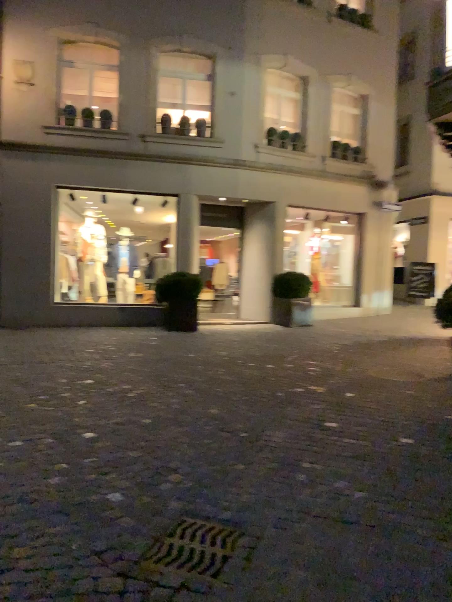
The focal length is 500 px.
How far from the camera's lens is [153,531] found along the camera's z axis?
2541 millimetres

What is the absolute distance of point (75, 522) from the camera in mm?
2572

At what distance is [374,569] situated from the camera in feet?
7.32

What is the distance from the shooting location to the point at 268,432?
4.00 meters

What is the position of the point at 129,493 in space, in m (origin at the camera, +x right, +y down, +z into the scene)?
(-0.56, 1.17, 2.92)

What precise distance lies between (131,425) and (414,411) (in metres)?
2.53

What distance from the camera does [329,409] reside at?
4.60 meters

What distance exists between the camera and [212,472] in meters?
3.26

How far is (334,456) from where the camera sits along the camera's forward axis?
3.55 metres

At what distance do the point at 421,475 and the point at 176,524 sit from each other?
5.40 feet

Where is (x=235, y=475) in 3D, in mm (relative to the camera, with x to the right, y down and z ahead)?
(67, 1171, 3232)

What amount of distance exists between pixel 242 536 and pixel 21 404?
2.60m

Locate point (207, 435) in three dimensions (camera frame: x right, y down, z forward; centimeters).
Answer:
(-14, 111, 392)

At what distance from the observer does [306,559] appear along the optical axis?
2.31 metres

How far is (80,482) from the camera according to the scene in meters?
3.02
